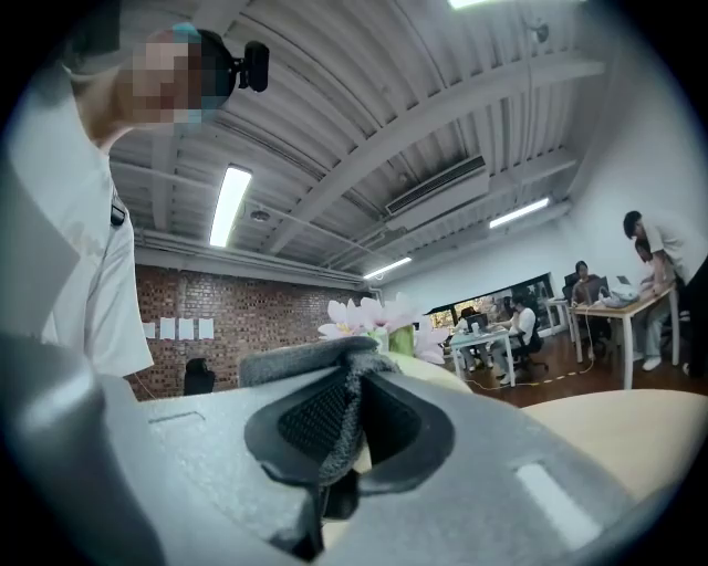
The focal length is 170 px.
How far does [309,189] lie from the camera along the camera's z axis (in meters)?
1.948

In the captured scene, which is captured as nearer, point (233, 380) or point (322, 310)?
point (233, 380)

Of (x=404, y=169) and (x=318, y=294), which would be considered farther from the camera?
(x=318, y=294)

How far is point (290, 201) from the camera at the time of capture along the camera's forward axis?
2068 mm

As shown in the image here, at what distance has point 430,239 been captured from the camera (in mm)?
3888

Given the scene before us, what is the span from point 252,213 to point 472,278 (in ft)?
14.632

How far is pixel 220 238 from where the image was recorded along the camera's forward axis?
151.8cm

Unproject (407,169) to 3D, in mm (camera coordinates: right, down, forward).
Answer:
(658, -1488, 1858)

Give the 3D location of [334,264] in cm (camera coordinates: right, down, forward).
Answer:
(-48.7, -44.3, 365.3)

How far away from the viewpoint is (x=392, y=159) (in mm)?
1700

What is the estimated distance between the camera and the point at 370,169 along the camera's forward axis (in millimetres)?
1491

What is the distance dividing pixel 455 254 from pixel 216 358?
5.021m

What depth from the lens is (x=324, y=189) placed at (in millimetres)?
1789

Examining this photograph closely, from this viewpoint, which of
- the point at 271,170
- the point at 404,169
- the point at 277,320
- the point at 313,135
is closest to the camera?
the point at 313,135

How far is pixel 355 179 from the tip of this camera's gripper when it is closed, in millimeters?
1904

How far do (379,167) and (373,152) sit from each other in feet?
1.381

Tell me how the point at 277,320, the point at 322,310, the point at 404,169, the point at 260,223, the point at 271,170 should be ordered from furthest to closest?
the point at 322,310, the point at 277,320, the point at 260,223, the point at 404,169, the point at 271,170

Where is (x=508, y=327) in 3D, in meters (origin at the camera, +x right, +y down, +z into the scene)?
(2.243, 0.638, 1.927)

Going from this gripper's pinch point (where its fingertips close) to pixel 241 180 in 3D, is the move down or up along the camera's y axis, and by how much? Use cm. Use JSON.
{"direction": "up", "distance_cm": 84.3}

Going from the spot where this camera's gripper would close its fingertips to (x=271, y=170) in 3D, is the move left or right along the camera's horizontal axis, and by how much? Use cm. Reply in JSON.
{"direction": "left", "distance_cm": 94.9}

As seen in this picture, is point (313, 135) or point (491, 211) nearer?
point (313, 135)

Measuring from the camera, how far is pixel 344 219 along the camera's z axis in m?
2.657

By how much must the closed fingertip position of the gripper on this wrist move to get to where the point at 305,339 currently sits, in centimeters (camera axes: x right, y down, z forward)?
(-101.5, 106.0, 308.6)

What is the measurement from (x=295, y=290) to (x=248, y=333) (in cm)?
130.1

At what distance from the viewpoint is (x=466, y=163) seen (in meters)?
1.516

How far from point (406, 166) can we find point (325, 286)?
10.126 ft

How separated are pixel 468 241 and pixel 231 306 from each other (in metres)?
4.888
